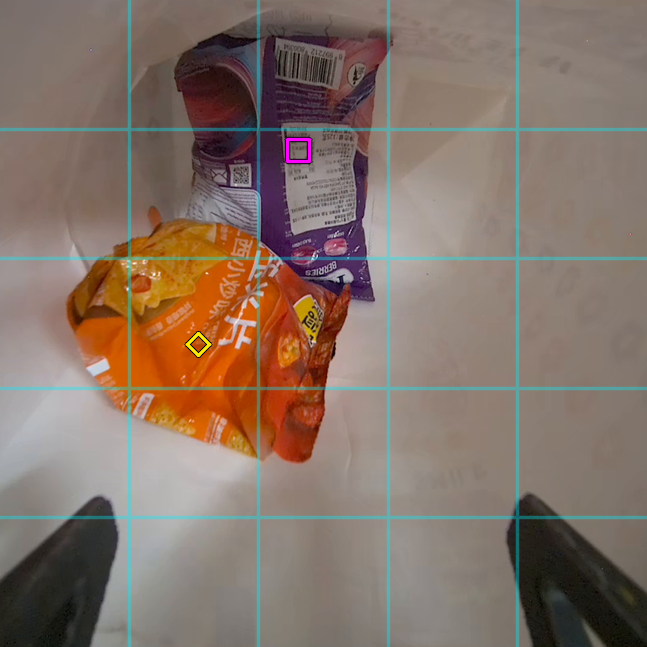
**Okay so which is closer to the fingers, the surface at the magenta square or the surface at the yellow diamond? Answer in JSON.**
{"answer": "surface at the yellow diamond"}

